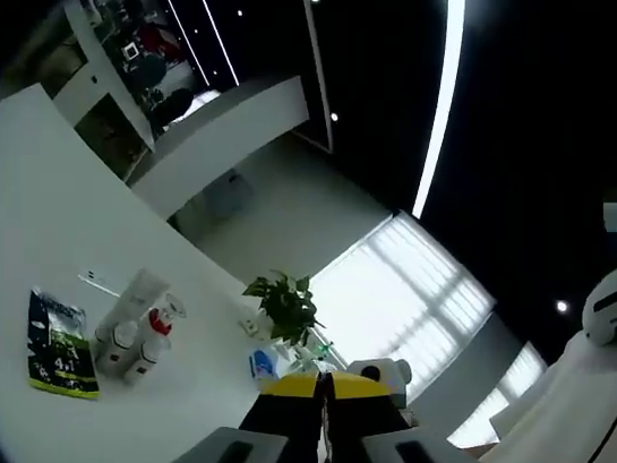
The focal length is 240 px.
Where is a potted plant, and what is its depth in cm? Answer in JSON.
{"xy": [284, 296], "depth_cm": 104.8}
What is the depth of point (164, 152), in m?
1.941
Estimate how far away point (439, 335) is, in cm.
229.7
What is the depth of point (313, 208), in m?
2.999
